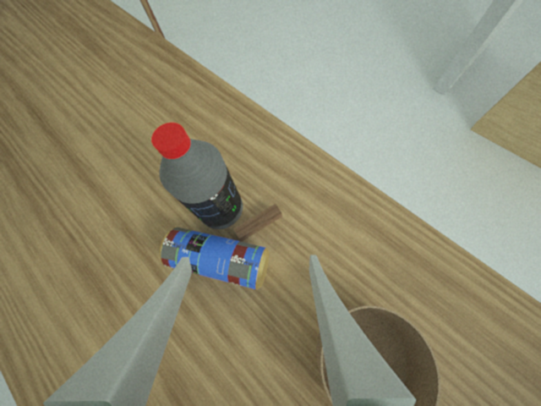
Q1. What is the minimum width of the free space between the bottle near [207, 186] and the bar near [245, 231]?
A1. 12 mm

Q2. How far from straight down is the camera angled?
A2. 22°

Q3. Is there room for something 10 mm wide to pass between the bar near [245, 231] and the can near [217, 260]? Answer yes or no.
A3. no

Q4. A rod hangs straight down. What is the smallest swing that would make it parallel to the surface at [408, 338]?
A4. 2°

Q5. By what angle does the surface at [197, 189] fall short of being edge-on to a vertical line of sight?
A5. 31°

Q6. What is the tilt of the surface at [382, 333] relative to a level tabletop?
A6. 0°

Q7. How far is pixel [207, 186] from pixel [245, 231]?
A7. 111 mm

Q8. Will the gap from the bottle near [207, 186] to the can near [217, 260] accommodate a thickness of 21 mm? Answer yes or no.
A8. no

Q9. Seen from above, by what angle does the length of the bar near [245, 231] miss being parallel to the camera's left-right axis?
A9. 32°

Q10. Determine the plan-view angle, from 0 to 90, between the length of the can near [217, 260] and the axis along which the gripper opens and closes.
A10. 15°

